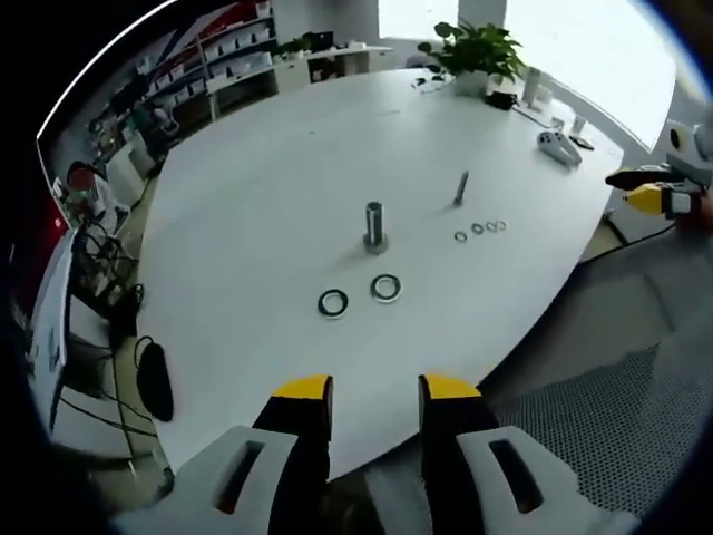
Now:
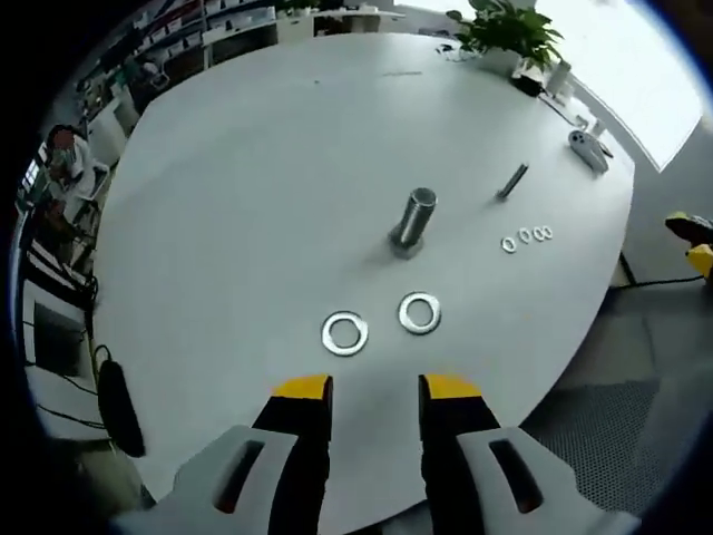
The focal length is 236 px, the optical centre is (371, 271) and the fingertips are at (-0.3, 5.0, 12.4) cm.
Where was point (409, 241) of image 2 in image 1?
[376, 240]
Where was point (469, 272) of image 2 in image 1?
[426, 258]
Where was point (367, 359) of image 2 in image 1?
[349, 320]
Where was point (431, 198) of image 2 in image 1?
[378, 207]
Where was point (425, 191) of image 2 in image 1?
[375, 203]
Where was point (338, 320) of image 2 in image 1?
[328, 296]
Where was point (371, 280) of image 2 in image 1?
[351, 269]
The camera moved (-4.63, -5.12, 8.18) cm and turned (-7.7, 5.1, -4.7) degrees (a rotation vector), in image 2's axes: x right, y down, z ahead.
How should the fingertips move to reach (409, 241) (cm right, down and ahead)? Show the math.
Match in image 1: (376, 240)
Lens distortion: small
With the camera's turn undone = (376, 240) rotated by (7.7, -5.1, 4.7) degrees = (359, 207)
Shift in x = 359 - 409 = -50 px
Pixels from centre = 359 - 371 = -12 px
Depth = (focal length * move right - pixels from centre * move ahead) / shift = (236 * (-4.63) - (-12) * 8.18) / (-50) = (-1092.68 - (-98.16)) / (-50) = -994.52 / (-50) = 19.9 cm
Right of the camera = (x - centre x) * depth / focal length = (409 - 371) * 19.9 / 236 = 3.2 cm
Down from the camera = (y - centre y) * depth / focal length = (241 - 271) * 19.9 / 236 = -2.5 cm
Offset = (right, down, depth) - fingertips = (3.2, -2.5, 19.9) - (-0.3, 5.0, 12.4) = (3.5, -7.5, 7.5) cm
Between the fingers? no
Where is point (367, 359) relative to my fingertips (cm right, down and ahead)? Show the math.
Match in image 1: (349, 320)
Lens distortion: small
With the camera's turn undone = (349, 320) rotated by (7.7, -5.1, 4.7) degrees = (326, 285)
Shift in y = 285 - 359 = -74 px
Pixels from centre = 285 - 271 = 14 px
Depth = (focal length * move down - pixels from centre * move ahead) / shift = (236 * (-5.12) - 14 * 8.18) / (-74) = (-1208.32 - 114.52) / (-74) = -1322.84 / (-74) = 17.9 cm
Right of the camera: about -0.3 cm
Down from the camera: about 6.9 cm
Offset = (right, down, depth) - fingertips = (-0.3, 6.9, 17.9) - (-0.3, 5.0, 12.4) = (0.0, 1.9, 5.5) cm
Between the fingers? no
